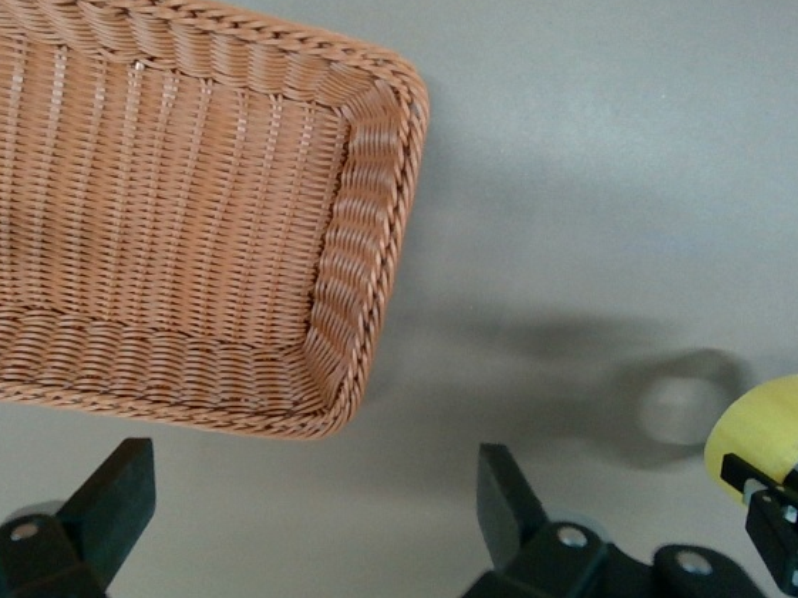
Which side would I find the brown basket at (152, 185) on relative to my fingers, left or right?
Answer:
left
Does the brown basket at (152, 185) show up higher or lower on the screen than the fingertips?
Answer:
higher
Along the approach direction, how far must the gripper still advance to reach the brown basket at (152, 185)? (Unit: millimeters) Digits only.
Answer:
203
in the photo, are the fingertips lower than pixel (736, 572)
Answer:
no
